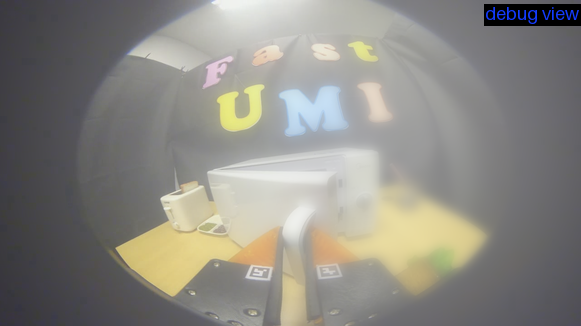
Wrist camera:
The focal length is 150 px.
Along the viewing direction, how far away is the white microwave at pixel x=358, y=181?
28.8 centimetres.
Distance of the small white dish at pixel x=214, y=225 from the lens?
46.2 centimetres.
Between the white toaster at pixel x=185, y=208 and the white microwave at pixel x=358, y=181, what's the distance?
57.0 centimetres.
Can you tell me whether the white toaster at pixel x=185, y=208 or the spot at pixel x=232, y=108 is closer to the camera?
The white toaster at pixel x=185, y=208.
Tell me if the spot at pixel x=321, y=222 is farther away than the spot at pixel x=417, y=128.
No.
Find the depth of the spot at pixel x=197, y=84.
77.6 centimetres.
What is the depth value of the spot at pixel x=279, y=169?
33.1 centimetres.
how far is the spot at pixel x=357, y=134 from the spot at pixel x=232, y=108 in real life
73.2 centimetres.
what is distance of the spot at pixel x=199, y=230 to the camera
41.7 centimetres.
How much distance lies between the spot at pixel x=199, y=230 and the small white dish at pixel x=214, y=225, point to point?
6.7 centimetres.
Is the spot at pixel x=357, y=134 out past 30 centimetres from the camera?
Yes.
